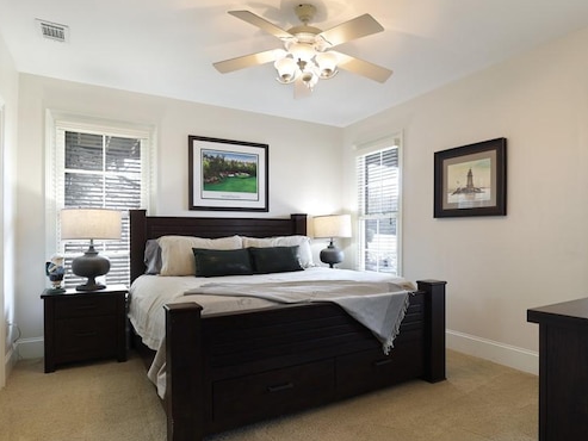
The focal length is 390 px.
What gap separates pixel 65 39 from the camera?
311 cm

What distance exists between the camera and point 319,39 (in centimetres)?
249

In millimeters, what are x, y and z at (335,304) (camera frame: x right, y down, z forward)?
(265, 528, 2447)

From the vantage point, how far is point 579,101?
108 inches

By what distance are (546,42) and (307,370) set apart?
2.99m

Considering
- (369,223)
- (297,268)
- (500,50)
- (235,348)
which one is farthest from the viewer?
(369,223)

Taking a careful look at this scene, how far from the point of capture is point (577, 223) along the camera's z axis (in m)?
2.72

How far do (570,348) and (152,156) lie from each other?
13.3ft

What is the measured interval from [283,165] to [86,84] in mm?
2176

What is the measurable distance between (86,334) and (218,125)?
8.18ft

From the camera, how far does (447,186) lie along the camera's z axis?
147 inches

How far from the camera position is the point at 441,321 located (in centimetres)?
285

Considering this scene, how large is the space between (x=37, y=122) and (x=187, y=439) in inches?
126

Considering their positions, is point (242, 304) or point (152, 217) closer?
point (242, 304)

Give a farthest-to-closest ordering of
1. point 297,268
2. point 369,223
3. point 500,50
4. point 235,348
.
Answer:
point 369,223 > point 297,268 > point 500,50 > point 235,348

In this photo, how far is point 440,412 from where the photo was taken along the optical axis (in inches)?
92.1

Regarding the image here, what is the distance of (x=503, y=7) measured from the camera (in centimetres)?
250

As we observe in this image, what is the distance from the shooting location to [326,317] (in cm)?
241

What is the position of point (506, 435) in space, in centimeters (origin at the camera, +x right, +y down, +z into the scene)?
(116, 118, 206)

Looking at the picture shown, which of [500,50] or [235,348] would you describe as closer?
[235,348]

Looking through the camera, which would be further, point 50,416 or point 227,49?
point 227,49

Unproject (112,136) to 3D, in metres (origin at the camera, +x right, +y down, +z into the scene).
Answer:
(-1.80, -0.84, 4.10)

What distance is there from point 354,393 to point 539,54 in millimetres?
2917
